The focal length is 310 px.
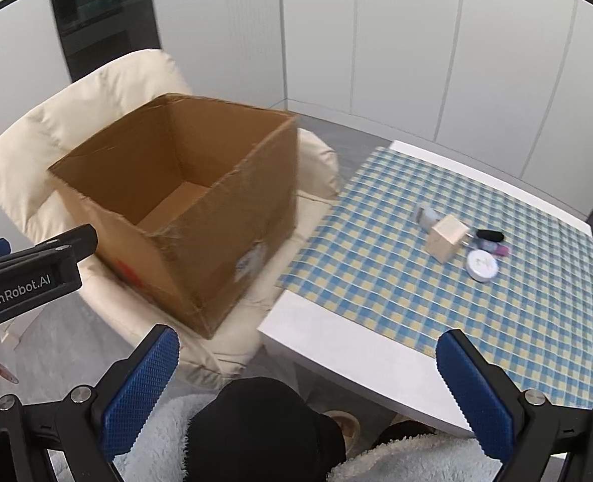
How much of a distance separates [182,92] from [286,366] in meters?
0.625

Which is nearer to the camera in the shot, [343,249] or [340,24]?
[343,249]

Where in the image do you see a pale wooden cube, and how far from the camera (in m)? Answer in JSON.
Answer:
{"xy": [445, 239], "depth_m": 0.419}

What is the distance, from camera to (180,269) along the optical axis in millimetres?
312

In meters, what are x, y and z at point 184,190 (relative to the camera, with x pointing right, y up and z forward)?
(-0.247, 0.111, 0.643)

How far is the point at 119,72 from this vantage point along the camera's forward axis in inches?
21.04

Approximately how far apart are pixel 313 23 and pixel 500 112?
99.0 centimetres

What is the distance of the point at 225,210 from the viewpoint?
34.1cm

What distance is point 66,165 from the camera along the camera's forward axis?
0.382 metres

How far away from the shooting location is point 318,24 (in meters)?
1.271

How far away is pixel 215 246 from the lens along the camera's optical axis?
35.2 cm

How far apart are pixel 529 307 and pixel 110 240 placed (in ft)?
2.034

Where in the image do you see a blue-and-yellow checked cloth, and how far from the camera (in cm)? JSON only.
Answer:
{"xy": [480, 285], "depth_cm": 41.9}

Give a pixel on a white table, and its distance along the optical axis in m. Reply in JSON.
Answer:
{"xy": [354, 351], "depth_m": 0.371}

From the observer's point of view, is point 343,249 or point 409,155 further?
point 409,155

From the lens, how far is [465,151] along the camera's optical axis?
4.234 ft

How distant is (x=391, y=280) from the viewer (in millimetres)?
436

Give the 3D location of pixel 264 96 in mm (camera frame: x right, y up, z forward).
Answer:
(-178, 793, 1573)

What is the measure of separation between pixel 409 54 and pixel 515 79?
1.592ft
